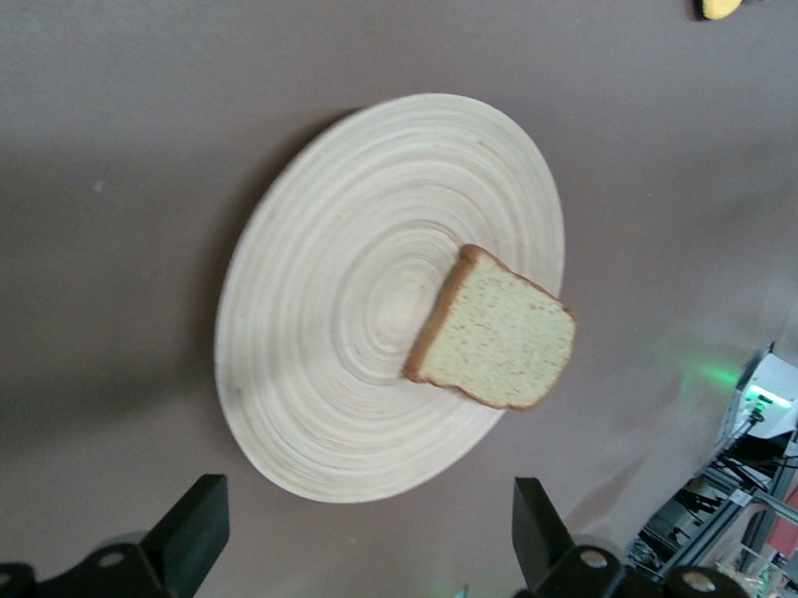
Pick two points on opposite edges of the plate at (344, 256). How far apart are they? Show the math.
Actual size ≈ 28.7 cm
Edges: (293, 492), (476, 101)
Size in the image = √((476 − 293)² + (492 − 101)²) = 432 px
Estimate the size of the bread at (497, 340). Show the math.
Actual size ≈ 10.6 cm
Edges: (470, 395), (527, 280)
Size in the image = √((527 − 470)² + (395 − 280)²) = 128 px
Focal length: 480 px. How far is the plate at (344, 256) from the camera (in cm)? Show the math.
Depth = focal length × actual size / size in the image = 480 × 28.7 / 432 = 31.9 cm
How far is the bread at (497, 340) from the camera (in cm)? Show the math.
Depth = focal length × actual size / size in the image = 480 × 10.6 / 128 = 39.8 cm
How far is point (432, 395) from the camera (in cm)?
41.4
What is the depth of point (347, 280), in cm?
32.7
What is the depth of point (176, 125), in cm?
24.5
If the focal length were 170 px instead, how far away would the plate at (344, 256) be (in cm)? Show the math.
Depth = focal length × actual size / size in the image = 170 × 28.7 / 432 = 11.3 cm
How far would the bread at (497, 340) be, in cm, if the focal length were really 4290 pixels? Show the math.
Depth = focal length × actual size / size in the image = 4290 × 10.6 / 128 = 355.3 cm
